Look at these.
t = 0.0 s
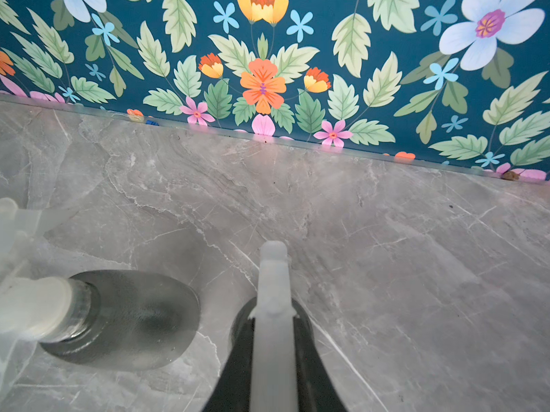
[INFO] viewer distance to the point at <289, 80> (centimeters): 33.4
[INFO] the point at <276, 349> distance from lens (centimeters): 7.7
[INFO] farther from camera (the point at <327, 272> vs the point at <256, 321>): point at <327, 272>
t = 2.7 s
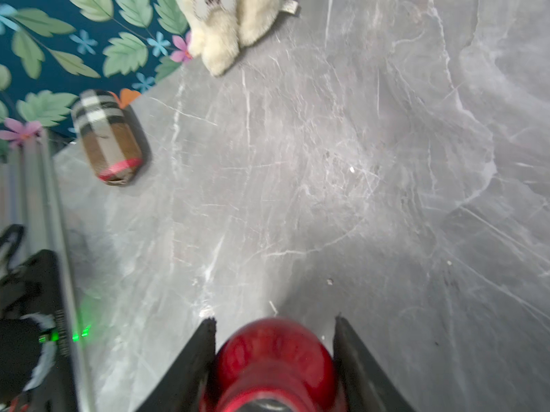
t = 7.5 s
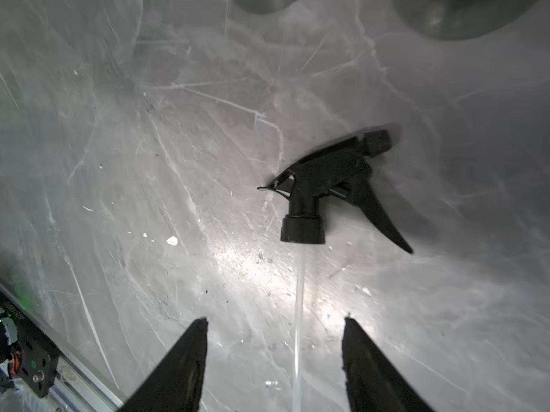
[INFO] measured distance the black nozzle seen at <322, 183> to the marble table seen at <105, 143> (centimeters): 23.6
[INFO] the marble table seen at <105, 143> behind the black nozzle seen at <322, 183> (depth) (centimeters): 8.6
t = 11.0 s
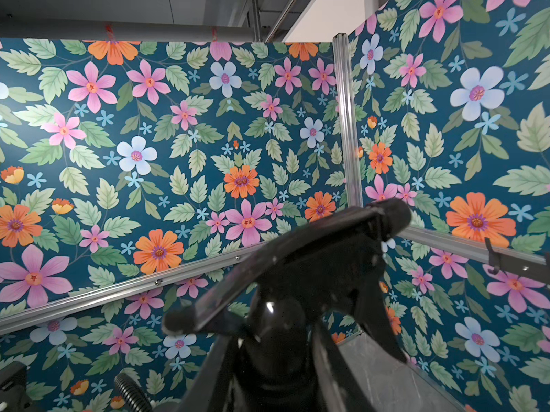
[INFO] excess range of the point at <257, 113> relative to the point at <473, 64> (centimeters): 22.7
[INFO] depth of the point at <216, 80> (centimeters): 61.4
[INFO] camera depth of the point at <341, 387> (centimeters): 6.6
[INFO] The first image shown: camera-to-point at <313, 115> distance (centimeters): 37.5
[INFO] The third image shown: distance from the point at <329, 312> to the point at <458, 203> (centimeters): 10.9
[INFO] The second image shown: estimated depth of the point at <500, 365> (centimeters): 15.9
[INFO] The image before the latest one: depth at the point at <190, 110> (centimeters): 20.4
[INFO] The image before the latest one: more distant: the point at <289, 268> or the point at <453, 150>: point at <289, 268>
